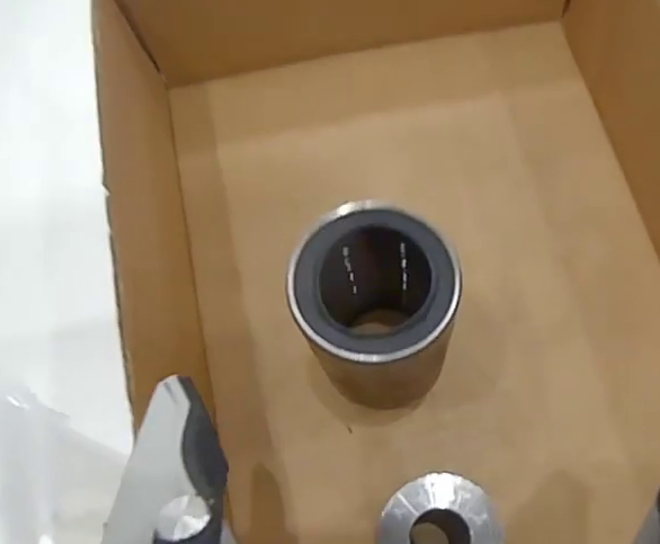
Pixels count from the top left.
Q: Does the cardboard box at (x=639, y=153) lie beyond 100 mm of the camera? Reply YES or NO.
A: YES
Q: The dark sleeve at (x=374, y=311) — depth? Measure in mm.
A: Approximately 211 mm.
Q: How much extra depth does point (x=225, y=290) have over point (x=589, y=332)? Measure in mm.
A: 34 mm.
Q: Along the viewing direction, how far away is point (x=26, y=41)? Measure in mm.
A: It's 326 mm away.
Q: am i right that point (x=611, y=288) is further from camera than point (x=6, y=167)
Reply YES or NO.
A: NO
